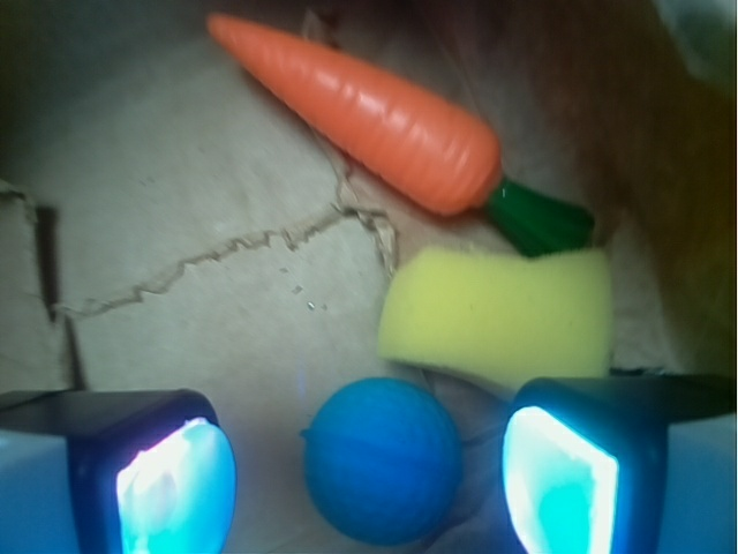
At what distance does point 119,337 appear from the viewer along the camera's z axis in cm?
11.7

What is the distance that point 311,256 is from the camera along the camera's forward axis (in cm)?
12.2

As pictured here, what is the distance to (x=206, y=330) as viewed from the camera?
118 mm

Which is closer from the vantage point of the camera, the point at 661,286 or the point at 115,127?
the point at 661,286

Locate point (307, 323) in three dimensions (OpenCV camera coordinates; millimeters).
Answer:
(-14, 13, 119)

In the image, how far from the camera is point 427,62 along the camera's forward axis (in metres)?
0.12

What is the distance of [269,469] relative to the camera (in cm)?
11.2

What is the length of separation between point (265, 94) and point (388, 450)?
0.12 m

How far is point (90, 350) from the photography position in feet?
0.38

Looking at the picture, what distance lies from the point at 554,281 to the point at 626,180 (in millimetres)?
38

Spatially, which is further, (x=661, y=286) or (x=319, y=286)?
(x=319, y=286)

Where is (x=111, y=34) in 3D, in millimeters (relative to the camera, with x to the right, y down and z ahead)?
(-82, -85, 120)

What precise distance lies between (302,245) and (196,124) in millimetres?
56

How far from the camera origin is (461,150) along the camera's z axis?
10.1 centimetres

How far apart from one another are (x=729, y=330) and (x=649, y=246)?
3.1 cm

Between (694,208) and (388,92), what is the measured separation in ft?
0.25

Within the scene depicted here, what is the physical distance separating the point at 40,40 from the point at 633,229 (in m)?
0.20

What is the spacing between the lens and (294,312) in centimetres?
11.9

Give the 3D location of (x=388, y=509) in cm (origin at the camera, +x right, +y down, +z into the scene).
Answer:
(0.8, 4.9, 8.0)

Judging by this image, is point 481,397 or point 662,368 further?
point 481,397

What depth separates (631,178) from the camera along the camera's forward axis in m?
0.09
